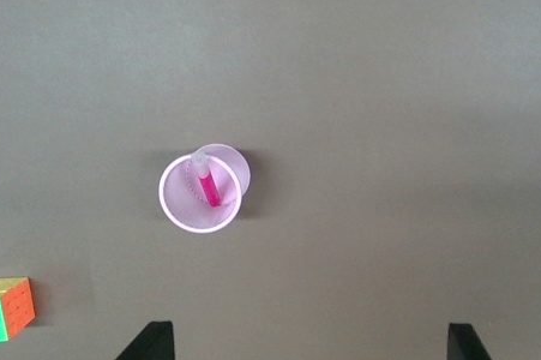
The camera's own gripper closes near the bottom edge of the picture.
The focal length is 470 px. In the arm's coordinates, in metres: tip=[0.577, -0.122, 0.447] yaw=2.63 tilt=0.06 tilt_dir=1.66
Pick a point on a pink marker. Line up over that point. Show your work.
Pink marker: pixel (199, 161)
Where the gripper would land: (320, 175)
Offset right in the picture ≈ -0.127 m
Offset up in the picture ≈ 0.033 m
Picture right, in the arm's axes = (cos(yaw), sin(yaw)) = (cos(2.63), sin(2.63)) = (-0.872, 0.490)
Picture up, in the arm's axes = (-sin(yaw), cos(yaw)) = (-0.490, -0.872)
Move = offset right × picture right + offset up × picture up = -0.127 × (-0.872, 0.490) + 0.033 × (-0.490, -0.872) = (0.095, -0.091) m
Target = tip + move = (0.577, -0.122) + (0.095, -0.091) = (0.672, -0.213) m
Distance to move = √(0.095² + (-0.091)²) = 0.132 m
Lined up to begin with (within 0.02 m)? 0.132 ≥ 0.02, so no
